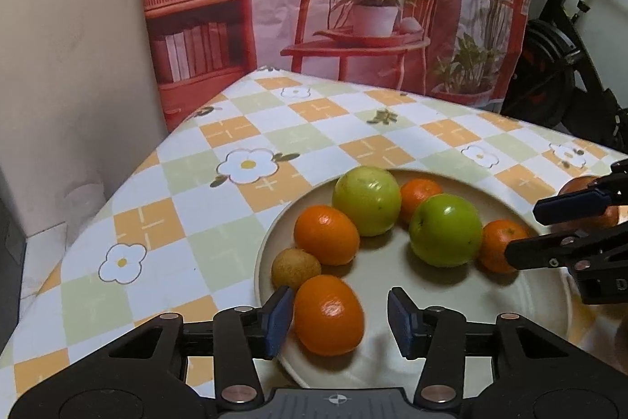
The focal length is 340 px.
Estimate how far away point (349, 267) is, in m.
0.219
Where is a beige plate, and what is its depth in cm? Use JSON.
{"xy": [384, 264], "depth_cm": 22.1}
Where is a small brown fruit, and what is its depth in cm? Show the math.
Location: (293, 267)
Edge pixels: (272, 283), (311, 255)
Size in the image = √((311 - 272)² + (283 - 255)²) = 48 px
Real size ≈ 2.7 cm
Distance from the camera = focal length · real size / size in the image = 340 · 2.7 / 48 = 19.1 cm
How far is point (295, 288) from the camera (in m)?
0.181
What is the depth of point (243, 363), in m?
0.071
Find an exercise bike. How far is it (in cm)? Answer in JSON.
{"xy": [542, 95], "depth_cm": 115.2}
